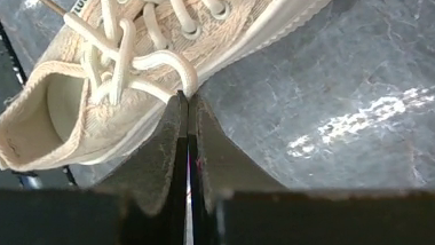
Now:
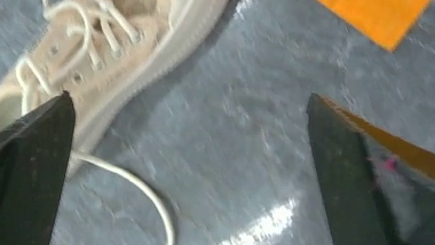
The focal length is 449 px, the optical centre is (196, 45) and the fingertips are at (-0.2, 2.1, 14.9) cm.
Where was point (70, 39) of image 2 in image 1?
[124, 4]
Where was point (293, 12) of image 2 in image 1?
out of view
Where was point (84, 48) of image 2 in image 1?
[142, 21]
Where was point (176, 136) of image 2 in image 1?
[280, 129]
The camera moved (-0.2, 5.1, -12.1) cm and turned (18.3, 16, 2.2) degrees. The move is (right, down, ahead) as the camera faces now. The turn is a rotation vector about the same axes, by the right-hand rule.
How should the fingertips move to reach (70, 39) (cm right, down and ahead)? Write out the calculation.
Same point in image 1: (124, 4)
Lens distortion: small
With the camera's turn undone = (124, 4) rotated by (-18.3, -16, -2.2) degrees = (-18, 159)
Parallax in y = 159 − 39 = 120 px
Pixels from centre = 159 − 45 = 114 px
Depth = (focal length × move down − pixels from centre × move ahead) / parallax = (449 × 5.1 − 114 × (-12.1)) / 120 = (2289.9 − (-1379.4)) / 120 = 3669.3 / 120 = 30.6 cm
Right of the camera = (x − centre x) × depth / focal length = (70 − 196) × 30.6 / 449 = -8.6 cm
Down from the camera = (y − centre y) × depth / focal length = (39 − 45) × 30.6 / 449 = -0.4 cm
From the fingertips = (right, down, depth) − fingertips = (-8.6, -0.4, 30.6) − (-0.2, 2.1, 14.9) = (-8.4, -2.5, 15.7) cm
Between the fingers? no
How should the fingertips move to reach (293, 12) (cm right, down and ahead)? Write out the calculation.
Same point in image 1: out of view, so can't triangulate
Depth ≈ 32.1 cm
Right of the camera = (x − centre x) × depth / focal length = (293 − 196) × 32.1 / 449 = 6.9 cm
Down from the camera = (y − centre y) × depth / focal length = (12 − 45) × 32.1 / 449 = -2.4 cm
From the fingertips = (right, down, depth) − fingertips = (6.9, -2.4, 32.1) − (-0.2, 2.1, 14.9) = (7.1, -4.5, 17.2) cm
Between the fingers? no
